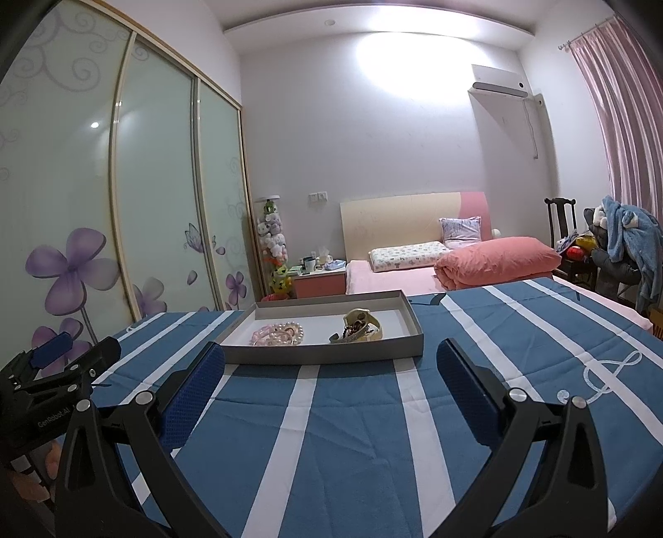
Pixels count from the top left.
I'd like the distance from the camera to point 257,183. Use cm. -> Somewhere near 238 centimetres.
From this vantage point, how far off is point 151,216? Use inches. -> About 43 inches from the camera.
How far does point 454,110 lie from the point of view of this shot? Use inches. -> 81 inches from the camera.
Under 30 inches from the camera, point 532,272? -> No
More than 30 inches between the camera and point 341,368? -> No
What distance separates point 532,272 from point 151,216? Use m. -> roughly 2.06 metres
